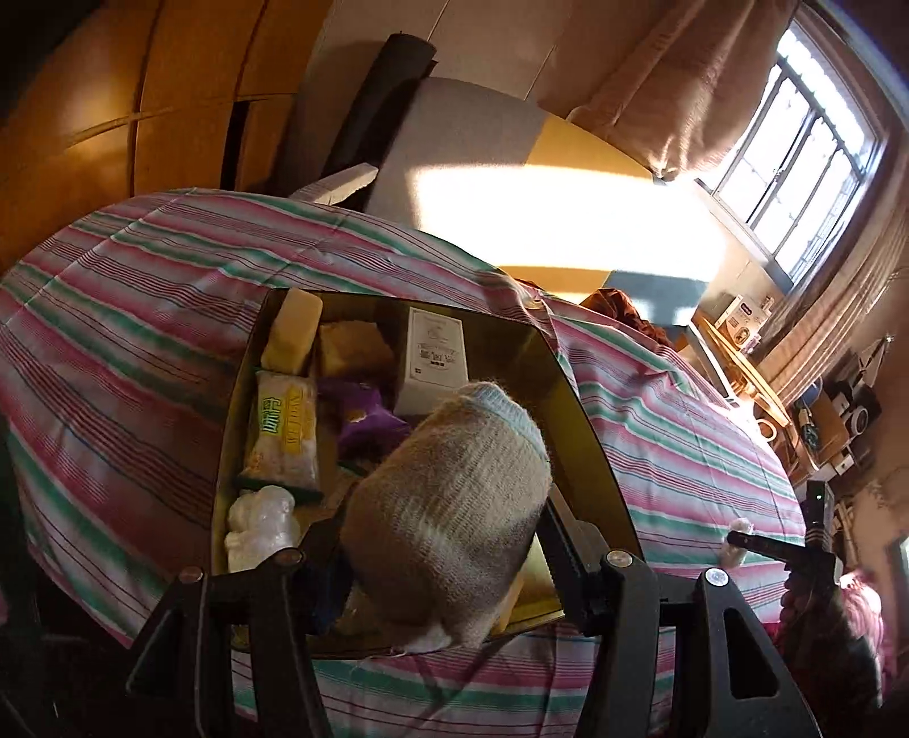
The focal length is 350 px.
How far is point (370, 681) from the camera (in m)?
0.149
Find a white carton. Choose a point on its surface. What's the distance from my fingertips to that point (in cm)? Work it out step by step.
Where the fingertips would meet: at (451, 488), depth ≈ 13.1 cm
White carton: at (435, 358), depth ≈ 27.5 cm
Ahead = object depth − fingertip depth = 27.5 − 13.1 = 14.4 cm
Right of the fingertips ≈ -1.3 cm
Down from the fingertips ≈ -6.6 cm
Distance = √(ahead² + right² + down²) = √(14.4² + (-1.3)² + (-6.6)²) = 15.9 cm
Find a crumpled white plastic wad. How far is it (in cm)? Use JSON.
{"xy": [262, 528], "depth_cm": 15.9}
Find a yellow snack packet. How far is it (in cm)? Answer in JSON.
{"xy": [284, 437], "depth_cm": 20.9}
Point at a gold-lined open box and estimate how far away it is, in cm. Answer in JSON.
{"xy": [574, 409], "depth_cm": 30.6}
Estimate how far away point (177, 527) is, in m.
0.161
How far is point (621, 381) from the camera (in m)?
0.482
